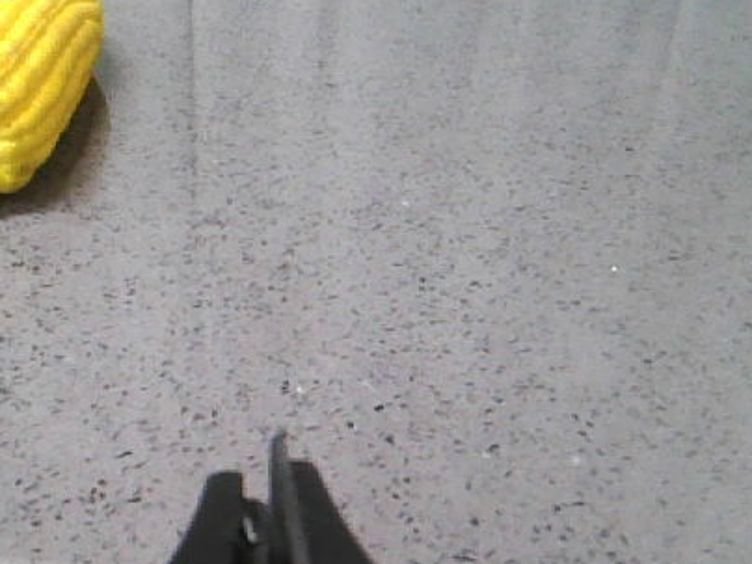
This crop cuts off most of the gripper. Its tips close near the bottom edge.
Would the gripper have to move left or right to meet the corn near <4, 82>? Left for the corn near <4, 82>.
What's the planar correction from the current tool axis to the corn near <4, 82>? Go 0.080 metres left and 0.030 metres up.
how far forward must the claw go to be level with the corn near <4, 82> Approximately 0.191 metres.
